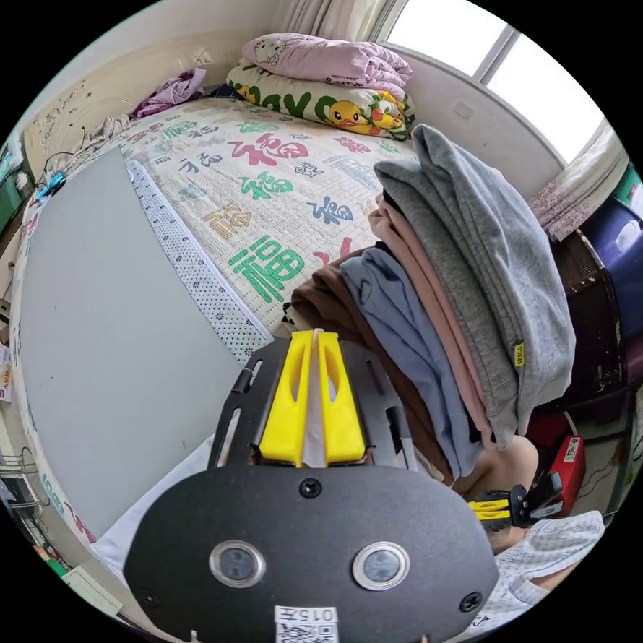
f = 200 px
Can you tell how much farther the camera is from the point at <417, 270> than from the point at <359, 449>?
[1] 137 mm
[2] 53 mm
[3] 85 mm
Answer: 1
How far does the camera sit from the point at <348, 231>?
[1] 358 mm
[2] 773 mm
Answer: 1
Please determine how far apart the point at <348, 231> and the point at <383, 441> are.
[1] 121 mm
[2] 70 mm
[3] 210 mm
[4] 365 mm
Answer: 4
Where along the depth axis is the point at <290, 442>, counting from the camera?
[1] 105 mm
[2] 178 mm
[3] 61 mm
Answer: 3
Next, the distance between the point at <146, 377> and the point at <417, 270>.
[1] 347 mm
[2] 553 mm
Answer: 1
